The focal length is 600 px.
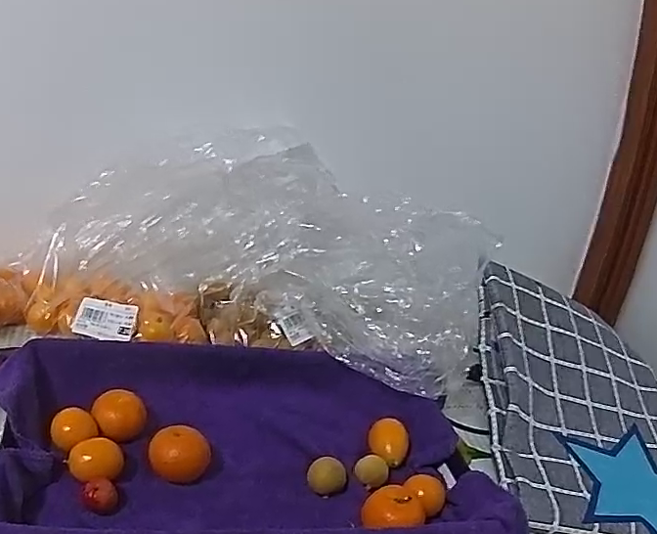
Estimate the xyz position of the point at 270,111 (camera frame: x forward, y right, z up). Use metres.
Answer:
(0.615, -0.055, 0.164)

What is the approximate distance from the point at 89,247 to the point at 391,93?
0.36 meters

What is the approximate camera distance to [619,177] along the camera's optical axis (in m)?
0.76

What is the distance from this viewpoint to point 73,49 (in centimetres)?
52.5

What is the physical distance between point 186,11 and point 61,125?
0.553ft

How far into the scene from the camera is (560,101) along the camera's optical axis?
0.71 meters

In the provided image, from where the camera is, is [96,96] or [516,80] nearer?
[96,96]

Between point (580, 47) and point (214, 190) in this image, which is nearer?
point (214, 190)

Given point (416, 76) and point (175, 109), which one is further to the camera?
point (416, 76)

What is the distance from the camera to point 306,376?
50.8cm

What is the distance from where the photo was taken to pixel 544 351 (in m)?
0.59

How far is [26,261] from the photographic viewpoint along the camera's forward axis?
1.738 feet

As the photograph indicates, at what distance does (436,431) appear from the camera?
463 millimetres

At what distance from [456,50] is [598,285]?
0.38 m

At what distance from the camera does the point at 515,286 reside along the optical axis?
644mm

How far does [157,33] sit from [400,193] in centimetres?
31.8

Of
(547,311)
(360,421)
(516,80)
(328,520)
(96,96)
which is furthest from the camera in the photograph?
(516,80)

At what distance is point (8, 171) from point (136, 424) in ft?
1.05

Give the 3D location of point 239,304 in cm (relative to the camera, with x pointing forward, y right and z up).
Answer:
(55.6, -8.3, -3.5)

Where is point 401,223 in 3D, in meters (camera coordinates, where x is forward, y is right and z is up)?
(0.488, 0.059, 0.036)

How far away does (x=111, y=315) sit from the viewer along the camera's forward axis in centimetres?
51.6

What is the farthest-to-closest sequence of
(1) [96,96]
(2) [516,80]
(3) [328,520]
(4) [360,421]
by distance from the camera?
(2) [516,80]
(1) [96,96]
(4) [360,421]
(3) [328,520]

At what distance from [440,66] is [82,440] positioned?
0.54m
